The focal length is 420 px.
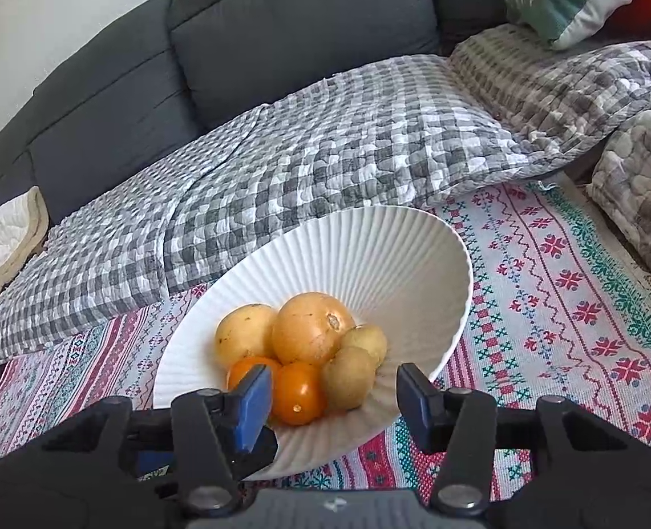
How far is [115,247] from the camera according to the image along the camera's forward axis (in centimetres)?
47.2

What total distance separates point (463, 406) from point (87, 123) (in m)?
1.165

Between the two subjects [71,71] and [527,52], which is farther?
[71,71]

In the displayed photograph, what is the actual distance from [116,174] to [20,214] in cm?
39.5

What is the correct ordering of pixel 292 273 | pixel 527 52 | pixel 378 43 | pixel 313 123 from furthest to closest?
pixel 378 43 → pixel 313 123 → pixel 527 52 → pixel 292 273

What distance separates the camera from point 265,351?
0.245 m

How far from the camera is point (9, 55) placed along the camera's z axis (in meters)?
1.061

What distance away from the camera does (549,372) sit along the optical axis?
176 millimetres

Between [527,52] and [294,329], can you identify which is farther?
[527,52]

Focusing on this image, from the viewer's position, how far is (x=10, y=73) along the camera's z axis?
109.4 cm

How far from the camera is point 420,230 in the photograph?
26.6 cm

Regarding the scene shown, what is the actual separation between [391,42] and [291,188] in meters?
0.497

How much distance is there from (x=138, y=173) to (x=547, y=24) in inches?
33.23

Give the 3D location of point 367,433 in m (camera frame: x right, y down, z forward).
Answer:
(0.017, 0.068, 0.161)

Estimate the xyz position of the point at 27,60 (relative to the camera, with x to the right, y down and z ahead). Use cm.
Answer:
(-102.9, -70.9, 106.7)

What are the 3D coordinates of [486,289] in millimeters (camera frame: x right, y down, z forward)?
(98, 15, 245)

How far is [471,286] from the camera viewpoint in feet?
0.647

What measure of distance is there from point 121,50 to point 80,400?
91.4 centimetres

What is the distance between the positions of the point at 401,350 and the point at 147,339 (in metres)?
0.271

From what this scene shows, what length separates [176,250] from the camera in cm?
42.7

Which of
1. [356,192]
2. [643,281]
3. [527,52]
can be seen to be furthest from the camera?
[527,52]

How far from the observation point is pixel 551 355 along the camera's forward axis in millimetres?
191
